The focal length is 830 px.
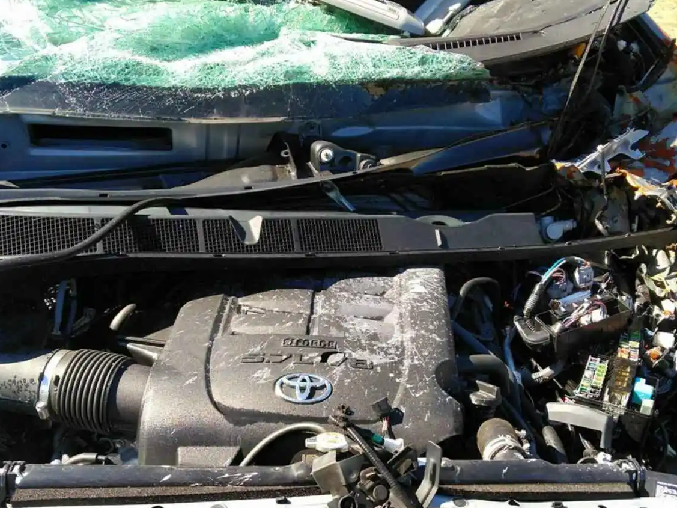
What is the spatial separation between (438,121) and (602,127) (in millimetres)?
671

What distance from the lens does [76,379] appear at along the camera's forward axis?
2.00m

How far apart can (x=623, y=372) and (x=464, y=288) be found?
49cm

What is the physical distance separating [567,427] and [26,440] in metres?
1.45

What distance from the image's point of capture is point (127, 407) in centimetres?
196

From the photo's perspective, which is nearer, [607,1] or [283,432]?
[283,432]

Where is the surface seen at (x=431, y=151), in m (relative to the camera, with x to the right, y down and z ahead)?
(0.29, -0.32, 2.65)

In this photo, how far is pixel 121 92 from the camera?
252 centimetres

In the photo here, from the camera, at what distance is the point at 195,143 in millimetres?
2598

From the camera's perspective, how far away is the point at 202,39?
2916 millimetres

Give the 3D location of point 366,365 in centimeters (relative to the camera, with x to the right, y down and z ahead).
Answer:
(7, 27, 198)

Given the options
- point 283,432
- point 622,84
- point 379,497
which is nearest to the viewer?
point 379,497

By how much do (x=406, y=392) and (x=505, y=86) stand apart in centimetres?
135

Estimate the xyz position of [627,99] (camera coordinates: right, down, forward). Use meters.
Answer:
(1.03, -0.55, 3.04)

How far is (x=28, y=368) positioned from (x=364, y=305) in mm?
872

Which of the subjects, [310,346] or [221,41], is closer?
[310,346]

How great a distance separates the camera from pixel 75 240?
219cm

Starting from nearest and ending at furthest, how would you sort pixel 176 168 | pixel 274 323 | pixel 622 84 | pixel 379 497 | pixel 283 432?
pixel 379 497, pixel 283 432, pixel 274 323, pixel 176 168, pixel 622 84

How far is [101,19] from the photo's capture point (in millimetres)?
2985

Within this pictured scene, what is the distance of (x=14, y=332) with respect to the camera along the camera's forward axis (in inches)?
86.3

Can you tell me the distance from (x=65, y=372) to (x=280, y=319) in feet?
1.81

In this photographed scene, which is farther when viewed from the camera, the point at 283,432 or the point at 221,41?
the point at 221,41

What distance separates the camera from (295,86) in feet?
8.58
